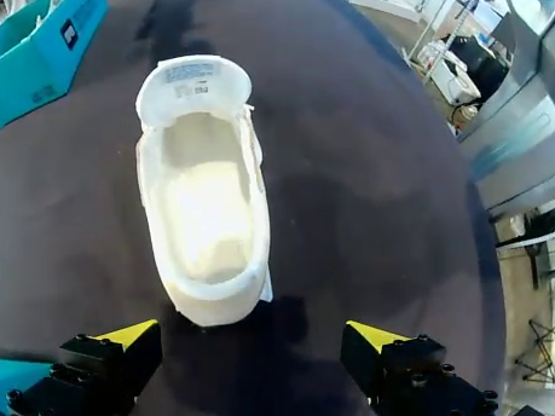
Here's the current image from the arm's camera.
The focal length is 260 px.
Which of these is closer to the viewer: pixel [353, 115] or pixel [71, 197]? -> pixel [71, 197]
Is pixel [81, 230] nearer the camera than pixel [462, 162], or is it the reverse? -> pixel [81, 230]
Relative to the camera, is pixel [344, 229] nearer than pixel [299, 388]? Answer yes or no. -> no
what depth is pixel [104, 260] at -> 22.1 centimeters
